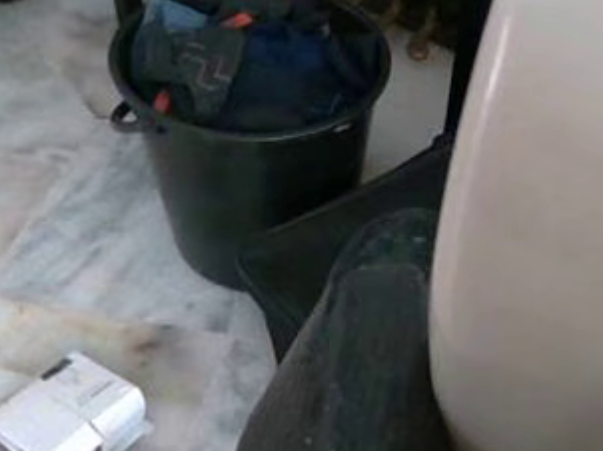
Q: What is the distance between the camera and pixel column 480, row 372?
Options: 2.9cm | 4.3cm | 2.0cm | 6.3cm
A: 6.3cm
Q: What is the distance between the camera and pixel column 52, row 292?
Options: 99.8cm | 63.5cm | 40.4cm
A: 99.8cm
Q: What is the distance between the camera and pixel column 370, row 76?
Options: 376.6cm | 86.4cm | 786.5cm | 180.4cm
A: 86.4cm
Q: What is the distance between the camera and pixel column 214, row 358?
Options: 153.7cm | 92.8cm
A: 92.8cm
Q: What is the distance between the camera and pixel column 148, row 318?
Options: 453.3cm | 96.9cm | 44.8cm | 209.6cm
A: 96.9cm
